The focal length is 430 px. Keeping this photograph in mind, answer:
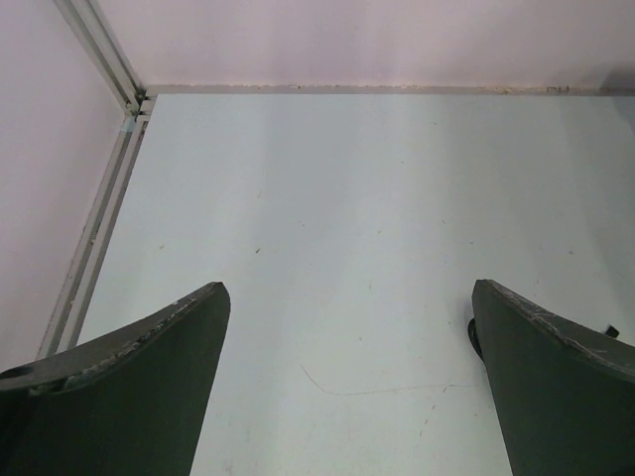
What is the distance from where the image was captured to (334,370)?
413 millimetres

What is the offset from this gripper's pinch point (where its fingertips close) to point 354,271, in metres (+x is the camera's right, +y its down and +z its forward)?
(0.030, 0.017, 0.314)

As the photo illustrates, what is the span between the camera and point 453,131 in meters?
0.551

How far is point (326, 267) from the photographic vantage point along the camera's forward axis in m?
0.468

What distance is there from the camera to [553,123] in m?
0.546

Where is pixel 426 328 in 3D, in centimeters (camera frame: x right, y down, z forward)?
(11.1, 9.2, 42.5)

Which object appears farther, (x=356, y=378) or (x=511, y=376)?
(x=356, y=378)

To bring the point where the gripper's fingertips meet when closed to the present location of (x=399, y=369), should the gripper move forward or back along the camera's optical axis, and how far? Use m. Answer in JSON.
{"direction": "forward", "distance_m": 0.260}

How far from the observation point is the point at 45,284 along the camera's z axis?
0.501 m

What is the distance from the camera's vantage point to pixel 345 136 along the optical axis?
0.558 metres

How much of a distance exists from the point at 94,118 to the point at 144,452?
590 mm

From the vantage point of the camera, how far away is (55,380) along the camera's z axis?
0.238 feet

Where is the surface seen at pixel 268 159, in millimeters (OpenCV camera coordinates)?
(-61, -100, 549)

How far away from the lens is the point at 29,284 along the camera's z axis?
0.477 m

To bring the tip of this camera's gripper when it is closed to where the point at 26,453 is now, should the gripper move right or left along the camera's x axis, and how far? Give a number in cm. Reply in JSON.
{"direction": "left", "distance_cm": 5.2}

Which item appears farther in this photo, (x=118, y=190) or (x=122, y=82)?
(x=122, y=82)

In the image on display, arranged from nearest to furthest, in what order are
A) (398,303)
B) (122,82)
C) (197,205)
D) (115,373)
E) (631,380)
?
(631,380)
(115,373)
(398,303)
(197,205)
(122,82)

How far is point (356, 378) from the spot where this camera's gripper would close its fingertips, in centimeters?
28.5

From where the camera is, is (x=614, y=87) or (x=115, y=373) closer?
(x=115, y=373)

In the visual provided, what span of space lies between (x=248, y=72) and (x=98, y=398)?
595mm

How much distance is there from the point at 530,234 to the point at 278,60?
1.308 feet

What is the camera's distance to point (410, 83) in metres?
0.604

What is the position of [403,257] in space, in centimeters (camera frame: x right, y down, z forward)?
(9.6, 2.1, 46.7)

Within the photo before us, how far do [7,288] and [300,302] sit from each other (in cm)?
29.0

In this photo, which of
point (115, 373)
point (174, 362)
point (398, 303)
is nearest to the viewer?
point (115, 373)

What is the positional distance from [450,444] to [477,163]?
12.95 inches

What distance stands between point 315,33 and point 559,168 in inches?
13.92
